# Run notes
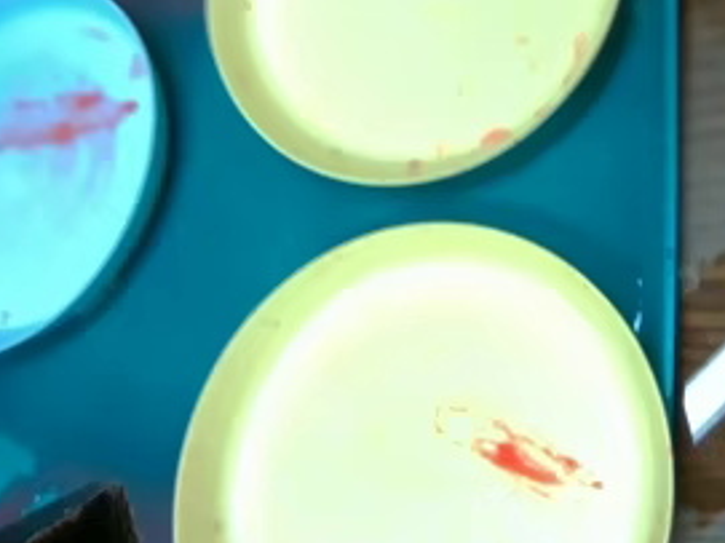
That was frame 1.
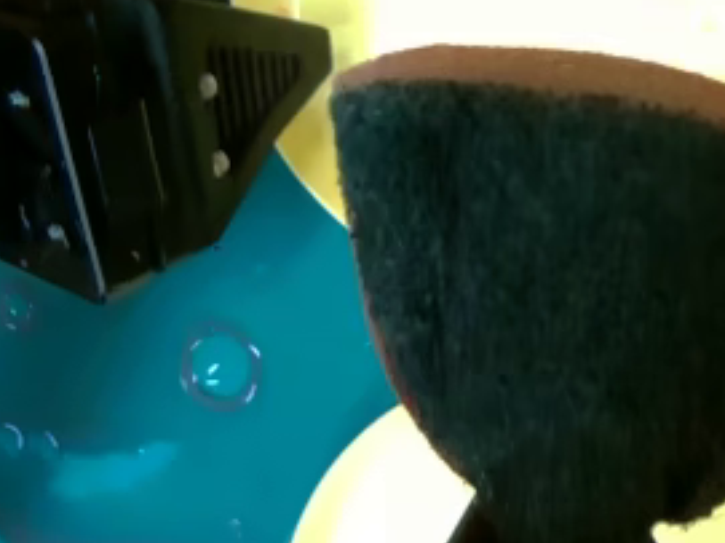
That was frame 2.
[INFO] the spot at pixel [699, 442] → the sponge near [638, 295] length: 0.6 in.
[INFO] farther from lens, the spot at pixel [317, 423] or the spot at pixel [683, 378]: The spot at pixel [317, 423].
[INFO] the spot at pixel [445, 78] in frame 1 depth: 14.1 in.
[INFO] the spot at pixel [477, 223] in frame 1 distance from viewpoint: 13.6 in.
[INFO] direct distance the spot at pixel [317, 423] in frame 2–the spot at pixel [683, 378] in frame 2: 10.9 in.
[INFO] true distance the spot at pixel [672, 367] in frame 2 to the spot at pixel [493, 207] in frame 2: 0.8 in.
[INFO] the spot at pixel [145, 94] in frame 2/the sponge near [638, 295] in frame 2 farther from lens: The spot at pixel [145, 94] in frame 2.
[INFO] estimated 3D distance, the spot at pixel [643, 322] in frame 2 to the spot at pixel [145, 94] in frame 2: 6.5 in.
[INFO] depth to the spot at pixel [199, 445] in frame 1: 13.9 in.
